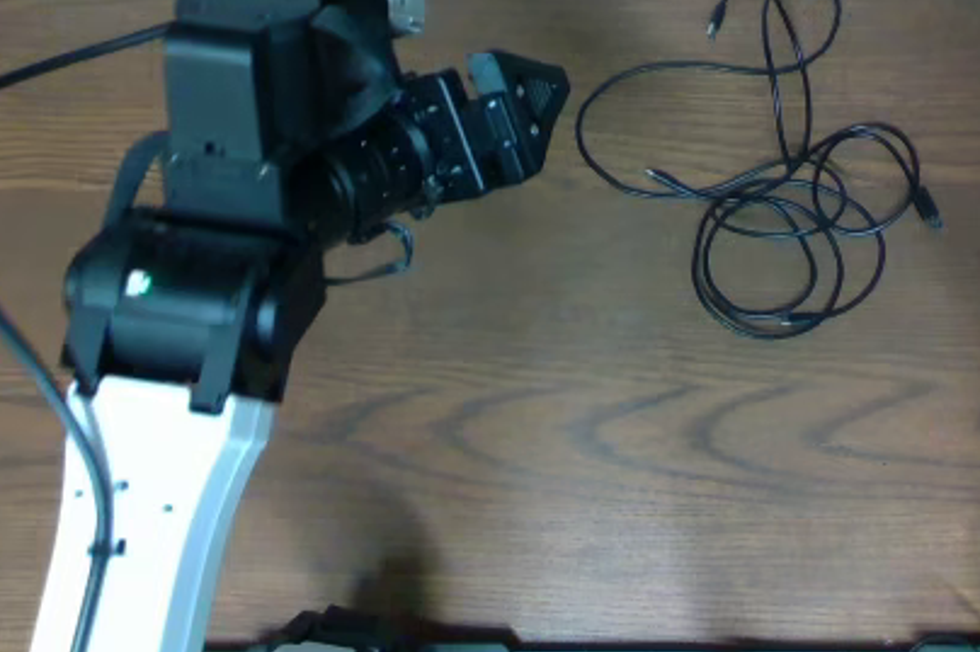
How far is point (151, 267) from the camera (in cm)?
42.0
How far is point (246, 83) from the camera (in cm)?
42.9
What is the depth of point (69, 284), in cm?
43.6
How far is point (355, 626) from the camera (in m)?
0.717
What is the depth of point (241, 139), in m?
0.443
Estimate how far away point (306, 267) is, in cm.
45.6
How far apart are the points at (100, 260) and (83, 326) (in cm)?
2.6
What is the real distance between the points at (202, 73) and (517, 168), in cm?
16.9
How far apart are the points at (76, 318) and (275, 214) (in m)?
0.085
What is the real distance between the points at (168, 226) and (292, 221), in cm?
5.0
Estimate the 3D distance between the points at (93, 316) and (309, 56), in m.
0.133
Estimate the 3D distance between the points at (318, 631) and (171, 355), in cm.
35.0
